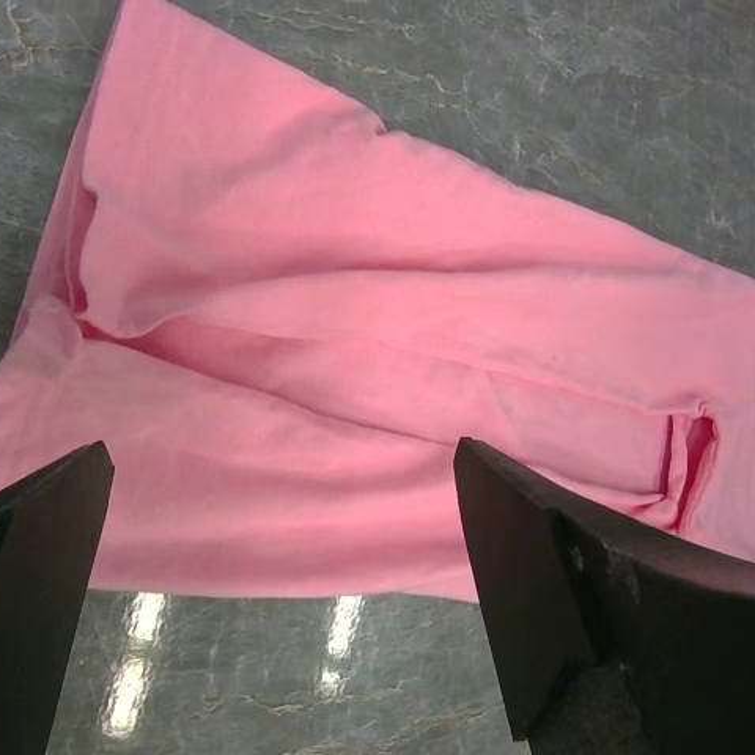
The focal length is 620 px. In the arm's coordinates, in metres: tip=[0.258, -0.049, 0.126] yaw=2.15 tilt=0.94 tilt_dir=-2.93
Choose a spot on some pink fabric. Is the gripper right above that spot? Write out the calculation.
Pink fabric: at (287, 298)
Spot straight below the gripper: (169, 422)
Offset right in the image ≈ 0.047 m
Offset up in the image ≈ 0.050 m
Image right, in the arm's axes = (cos(yaw), sin(yaw)) = (cos(2.15), sin(2.15)) = (-0.547, 0.837)
Image up, in the arm's axes = (-sin(yaw), cos(yaw)) = (-0.837, -0.547)
Move = offset right * image right + offset up * image up = 0.047 * (-0.547, 0.837) + 0.050 * (-0.837, -0.547) = (-0.068, 0.012) m
New position = tip + move = (0.258, -0.049) + (-0.068, 0.012) = (0.190, -0.037) m
Length of the move = sqrt((-0.068)^2 + 0.012^2) = 0.069 m
Lined up (within 0.02 m)? 0.069 >= 0.02, so no
